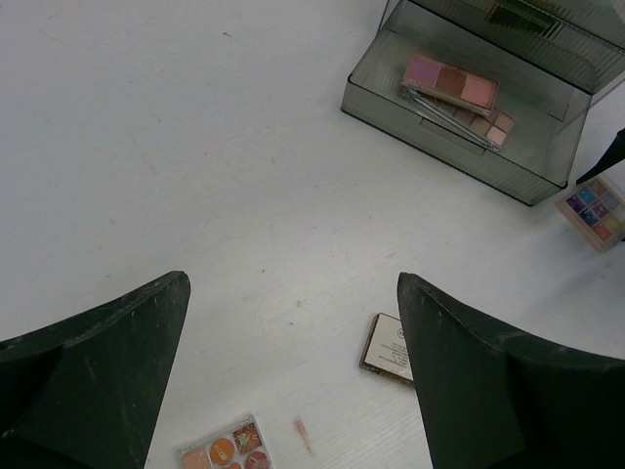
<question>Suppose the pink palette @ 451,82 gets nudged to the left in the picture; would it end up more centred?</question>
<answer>Yes.</answer>
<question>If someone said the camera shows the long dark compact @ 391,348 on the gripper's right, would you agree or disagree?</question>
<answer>Agree.</answer>
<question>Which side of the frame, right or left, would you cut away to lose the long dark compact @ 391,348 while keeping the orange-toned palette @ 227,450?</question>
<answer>Right.</answer>
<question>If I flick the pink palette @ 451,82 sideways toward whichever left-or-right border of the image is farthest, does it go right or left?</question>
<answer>Left.</answer>
